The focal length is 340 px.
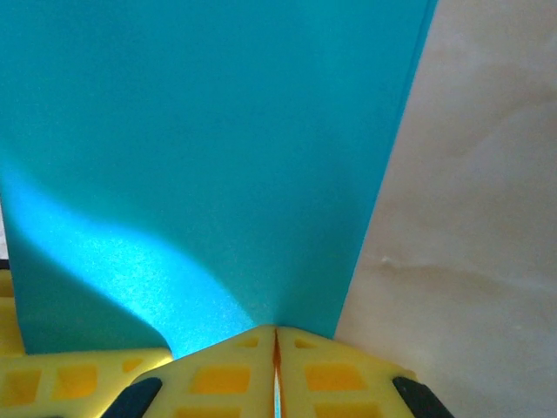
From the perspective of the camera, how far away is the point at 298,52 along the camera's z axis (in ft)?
0.19

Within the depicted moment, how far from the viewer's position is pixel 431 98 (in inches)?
2.11

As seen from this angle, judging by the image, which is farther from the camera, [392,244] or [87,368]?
[87,368]

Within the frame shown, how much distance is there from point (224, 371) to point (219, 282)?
0.02m

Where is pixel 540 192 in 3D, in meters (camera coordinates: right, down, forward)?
(0.038, -0.003, 0.049)

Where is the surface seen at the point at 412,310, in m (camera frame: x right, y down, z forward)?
(0.026, 0.019, 0.067)

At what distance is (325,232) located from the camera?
7.1 centimetres

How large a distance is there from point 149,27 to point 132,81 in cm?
1.1

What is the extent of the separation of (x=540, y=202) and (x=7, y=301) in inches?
5.38

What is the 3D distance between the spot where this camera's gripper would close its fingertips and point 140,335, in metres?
0.04

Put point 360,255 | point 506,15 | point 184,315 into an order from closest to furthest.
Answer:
point 506,15, point 360,255, point 184,315

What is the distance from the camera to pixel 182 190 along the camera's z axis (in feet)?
0.25

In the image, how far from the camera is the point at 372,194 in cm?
6.4

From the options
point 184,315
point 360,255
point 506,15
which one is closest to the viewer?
point 506,15

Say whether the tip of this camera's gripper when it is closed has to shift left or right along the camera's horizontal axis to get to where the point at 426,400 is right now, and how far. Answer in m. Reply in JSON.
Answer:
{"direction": "right", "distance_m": 0.024}

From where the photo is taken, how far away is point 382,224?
0.07 meters

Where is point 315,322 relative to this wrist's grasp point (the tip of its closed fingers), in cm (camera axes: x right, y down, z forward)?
(0.8, -0.9, -1.3)

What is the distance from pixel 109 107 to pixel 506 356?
0.09 m

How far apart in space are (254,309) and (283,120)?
4.7 cm

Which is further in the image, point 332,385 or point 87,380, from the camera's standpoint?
point 87,380

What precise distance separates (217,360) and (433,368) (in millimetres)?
44

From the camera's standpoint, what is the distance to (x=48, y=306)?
93 mm

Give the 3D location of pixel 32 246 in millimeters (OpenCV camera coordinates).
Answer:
(-60, 8, 83)

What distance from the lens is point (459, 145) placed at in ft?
0.17

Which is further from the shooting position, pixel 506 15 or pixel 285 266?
pixel 285 266

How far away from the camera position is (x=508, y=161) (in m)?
0.05
